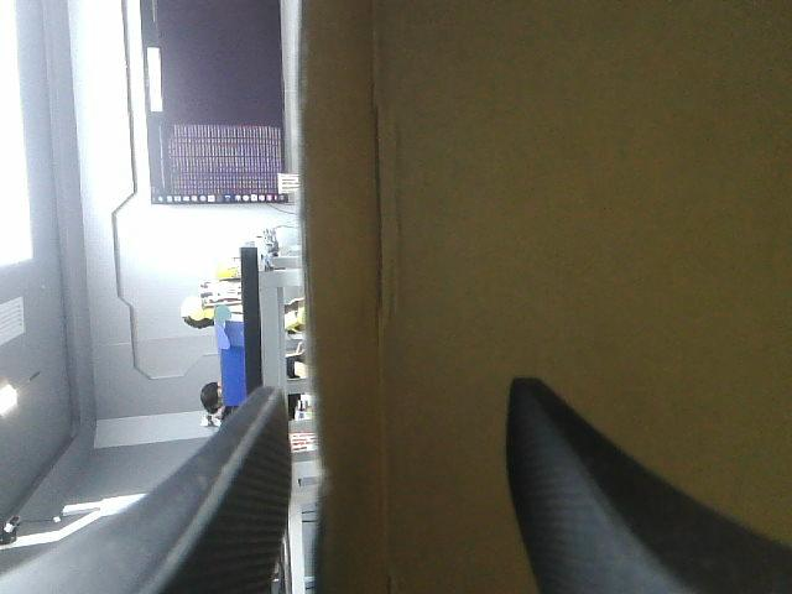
### Tell me the distance between the camera and the upright board at 557,187.
Around 15.6 centimetres

### According to the camera on the gripper, do we move up or down to point at the upright board at 557,187?
Up

### Say whether the upright board at 557,187 is left of the gripper. (Y/N)
N

